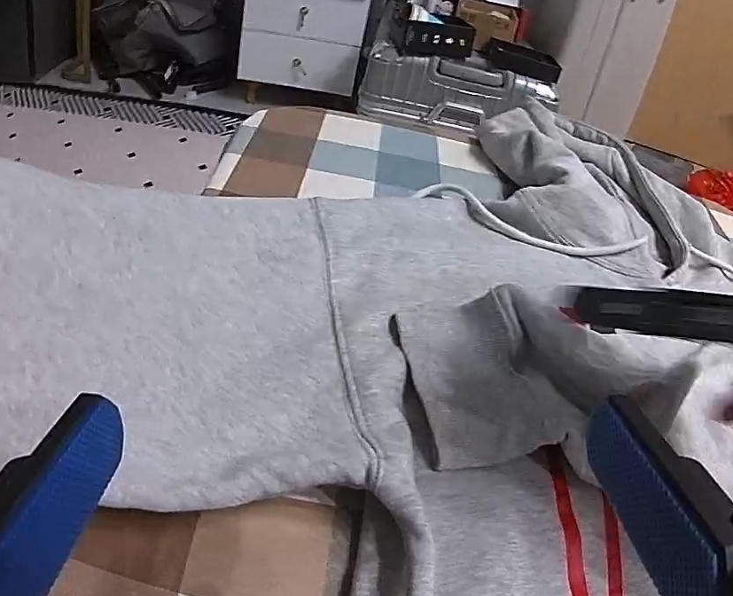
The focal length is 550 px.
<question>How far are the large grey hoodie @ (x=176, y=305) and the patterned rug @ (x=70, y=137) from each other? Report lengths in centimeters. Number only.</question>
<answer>114.8</answer>
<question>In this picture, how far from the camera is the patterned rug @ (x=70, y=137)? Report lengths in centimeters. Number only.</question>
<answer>115.0</answer>
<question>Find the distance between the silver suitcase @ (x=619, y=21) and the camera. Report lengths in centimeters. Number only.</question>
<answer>111.7</answer>
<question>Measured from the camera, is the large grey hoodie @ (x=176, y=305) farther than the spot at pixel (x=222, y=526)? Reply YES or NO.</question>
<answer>YES</answer>
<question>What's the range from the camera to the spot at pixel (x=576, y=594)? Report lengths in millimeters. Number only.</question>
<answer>219</answer>
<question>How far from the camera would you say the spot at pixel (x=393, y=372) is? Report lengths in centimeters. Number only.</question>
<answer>29.3</answer>
